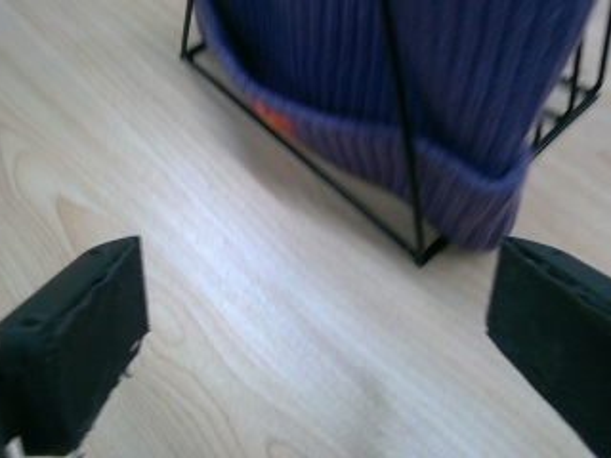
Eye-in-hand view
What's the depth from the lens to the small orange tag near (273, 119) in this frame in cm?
Approximately 18.9 cm.
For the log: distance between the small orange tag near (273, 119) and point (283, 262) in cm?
Approximately 6.6 cm.
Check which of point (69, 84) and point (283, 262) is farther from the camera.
Point (69, 84).
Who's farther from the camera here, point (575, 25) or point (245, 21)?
Point (245, 21).
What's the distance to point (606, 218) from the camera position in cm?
Approximately 21.1 cm.
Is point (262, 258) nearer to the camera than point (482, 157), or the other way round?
Point (482, 157).
